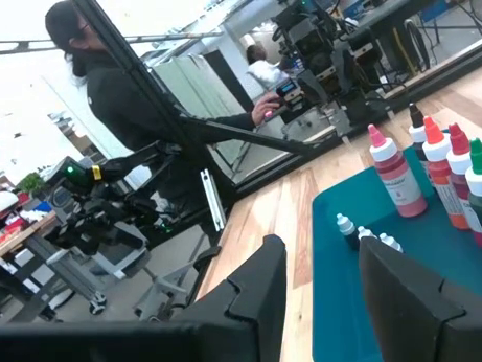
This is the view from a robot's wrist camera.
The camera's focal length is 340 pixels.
[request] In terms of width, is the pink-labelled bottle seen at (392,167) larger than 2.9 in? (yes/no)
[reply] No
[request] which way must the pink-labelled bottle seen at (392,167) travel sideways to end up centred in the photo?
[reply] Left
